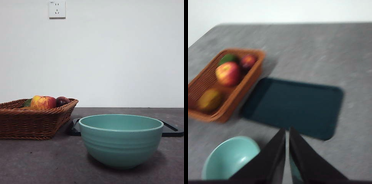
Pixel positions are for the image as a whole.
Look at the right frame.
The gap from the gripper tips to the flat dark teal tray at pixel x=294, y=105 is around 34.7 cm.
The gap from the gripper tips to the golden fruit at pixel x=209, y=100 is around 42.5 cm.
